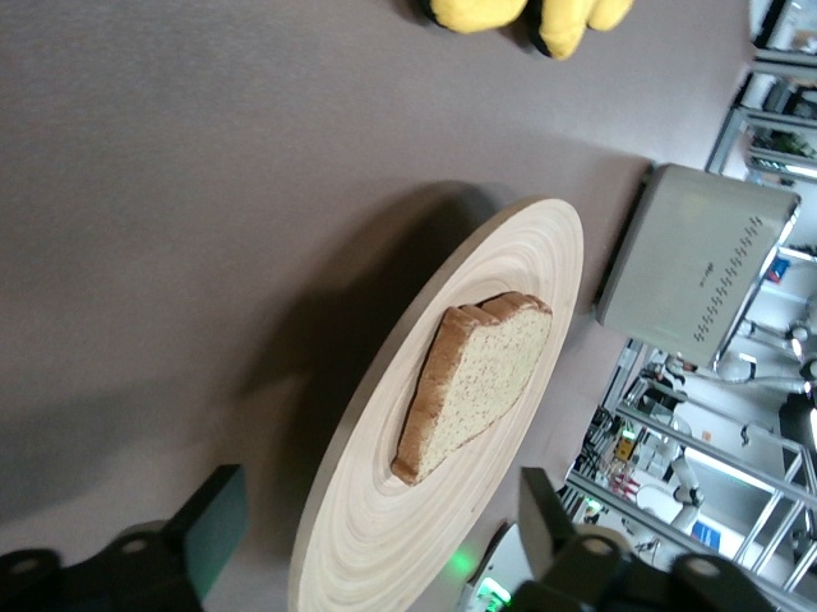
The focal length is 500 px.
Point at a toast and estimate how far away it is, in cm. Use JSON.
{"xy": [487, 375], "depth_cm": 32.2}
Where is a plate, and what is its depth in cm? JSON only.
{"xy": [535, 255], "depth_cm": 32.0}
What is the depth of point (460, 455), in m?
0.378
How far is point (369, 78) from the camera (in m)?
0.183
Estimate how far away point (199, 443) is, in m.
0.184
